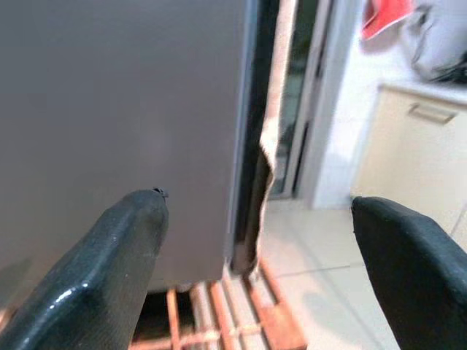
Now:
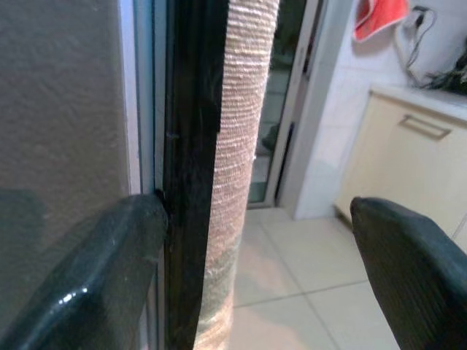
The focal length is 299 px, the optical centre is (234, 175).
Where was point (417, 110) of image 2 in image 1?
[423, 99]
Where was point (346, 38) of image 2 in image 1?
[355, 37]
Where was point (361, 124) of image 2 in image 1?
[373, 117]
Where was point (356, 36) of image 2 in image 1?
[364, 34]
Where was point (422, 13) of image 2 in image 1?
[424, 12]
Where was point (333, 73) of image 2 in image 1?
[343, 70]
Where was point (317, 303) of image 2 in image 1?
[335, 278]
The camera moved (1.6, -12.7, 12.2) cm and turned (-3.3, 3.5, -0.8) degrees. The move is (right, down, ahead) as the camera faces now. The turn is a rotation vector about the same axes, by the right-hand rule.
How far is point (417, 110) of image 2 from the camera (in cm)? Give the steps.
Same point in image 1: (423, 99)
Lens distortion: small
Corrected for the turn = (423, 99) rotated by (3.3, -3.5, 0.8) degrees = (402, 86)
Parallax in y = 86 - 110 = -24 px
Pixels from centre = 86 - 175 = -89 px
Depth = (focal length × move down - pixels from centre × move ahead) / parallax = (299 × (-12.7) - (-89) × 12.2) / (-24) = (-3797.3 - (-1085.8)) / (-24) = -2711.5 / (-24) = 113.0 cm
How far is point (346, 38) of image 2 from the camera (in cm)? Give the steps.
Same point in image 1: (355, 37)
Lens distortion: small
Corrected for the turn = (355, 37) rotated by (3.3, -3.5, 0.8) degrees = (339, 21)
Parallax in y = 21 - 38 = -17 px
Pixels from centre = 21 - 175 = -154 px
Depth = (focal length × move down - pixels from centre × move ahead) / parallax = (299 × (-12.7) - (-154) × 12.2) / (-17) = (-3797.3 - (-1878.8)) / (-17) = -1918.5 / (-17) = 112.9 cm
